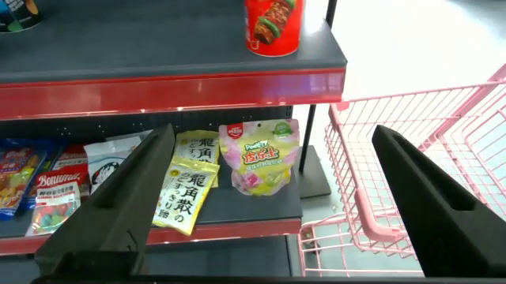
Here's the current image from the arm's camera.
<question>narrower than 40 centimeters, the pink-and-green bag? Yes or no?</question>
<answer>yes</answer>
<question>Checking: how far is the pink-and-green bag from my camera right now? Use a full sentence.</question>
<answer>Measured from the camera, the pink-and-green bag is 56.0 centimeters away.</answer>
